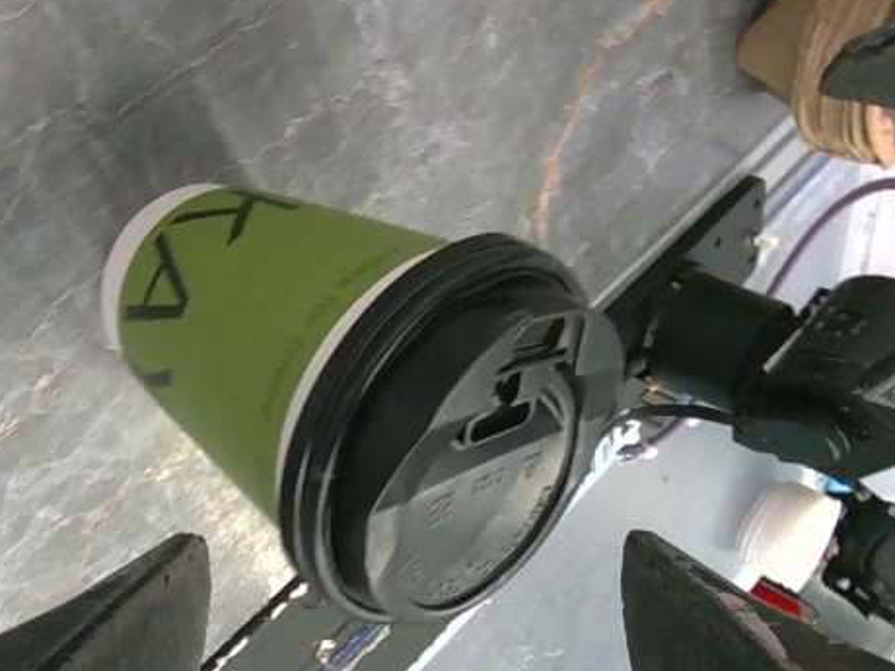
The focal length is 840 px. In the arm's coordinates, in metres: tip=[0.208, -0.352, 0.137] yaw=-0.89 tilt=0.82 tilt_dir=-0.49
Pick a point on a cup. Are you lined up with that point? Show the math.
Cup: pixel (246, 339)
Going straight down, the gripper lands at: (357, 509)
Offset right in the image ≈ 0.005 m, ignoring height (the point only appears left of the landing spot because of the viewpoint)
Offset up in the image ≈ 0.019 m
Image right, in the arm's axes = (cos(yaw), sin(yaw)) = (cos(-0.89), sin(-0.89)) = (0.629, -0.777)
Image up, in the arm's axes = (-sin(yaw), cos(yaw)) = (0.777, 0.629)
Move = offset right × image right + offset up × image up = 0.005 × (0.629, -0.777) + 0.019 × (0.777, 0.629) = (0.018, 0.008) m
Target = tip + move = (0.208, -0.352) + (0.018, 0.008) = (0.226, -0.344) m
Distance to move = √(0.018² + 0.008²) = 0.01970 m
Lined up (within 0.02 m)? 0.01970 < 0.02, so yes
